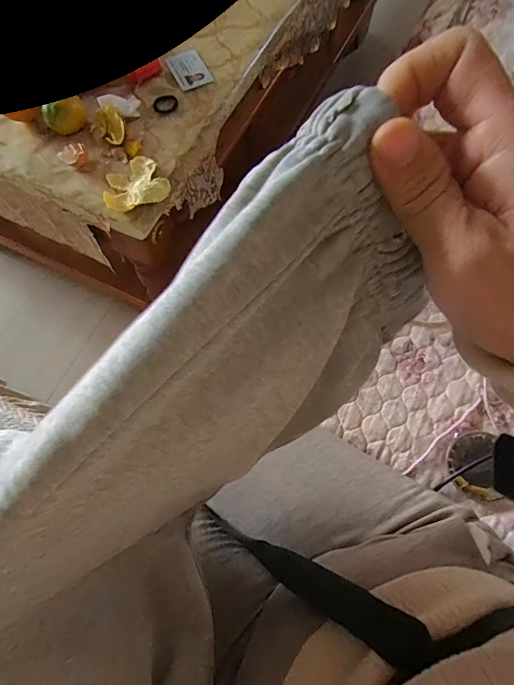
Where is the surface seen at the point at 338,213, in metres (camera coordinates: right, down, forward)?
(0.029, -0.046, 0.141)

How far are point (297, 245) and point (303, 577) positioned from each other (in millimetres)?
274

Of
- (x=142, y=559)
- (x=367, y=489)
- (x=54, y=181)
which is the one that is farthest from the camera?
(x=54, y=181)

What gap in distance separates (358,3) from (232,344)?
55.69 inches

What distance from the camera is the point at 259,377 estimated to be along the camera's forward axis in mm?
158

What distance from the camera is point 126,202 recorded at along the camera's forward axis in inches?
21.18

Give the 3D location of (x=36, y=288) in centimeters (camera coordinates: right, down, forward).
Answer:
(-56.4, -13.9, 101.5)

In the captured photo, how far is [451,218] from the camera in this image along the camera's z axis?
134 millimetres

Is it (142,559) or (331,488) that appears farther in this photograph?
(331,488)

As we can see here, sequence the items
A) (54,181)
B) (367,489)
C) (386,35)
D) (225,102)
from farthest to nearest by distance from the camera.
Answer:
1. (386,35)
2. (225,102)
3. (54,181)
4. (367,489)

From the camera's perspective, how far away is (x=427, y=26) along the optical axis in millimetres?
801

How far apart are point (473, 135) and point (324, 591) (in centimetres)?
29.4

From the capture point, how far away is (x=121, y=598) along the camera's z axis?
0.294 meters

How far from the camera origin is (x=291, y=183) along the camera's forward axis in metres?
0.128

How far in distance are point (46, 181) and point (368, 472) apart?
573mm

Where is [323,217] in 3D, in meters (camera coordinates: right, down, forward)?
(0.023, -0.043, 0.138)

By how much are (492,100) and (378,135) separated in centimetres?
3.6

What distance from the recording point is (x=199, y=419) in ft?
0.523

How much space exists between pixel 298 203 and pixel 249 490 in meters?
0.332

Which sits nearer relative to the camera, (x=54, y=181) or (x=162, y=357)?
(x=162, y=357)

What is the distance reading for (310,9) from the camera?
0.770 meters

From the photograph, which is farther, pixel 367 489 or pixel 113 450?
pixel 367 489

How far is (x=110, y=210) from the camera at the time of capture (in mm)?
540
